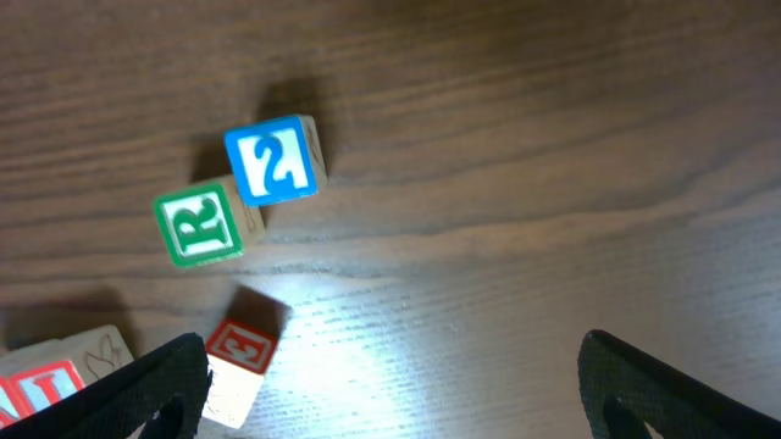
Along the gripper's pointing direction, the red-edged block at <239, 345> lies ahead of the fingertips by 0.067 metres.
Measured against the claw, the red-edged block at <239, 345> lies left.
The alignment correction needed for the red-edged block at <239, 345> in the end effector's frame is 0.067 metres to the left and 0.057 metres down.
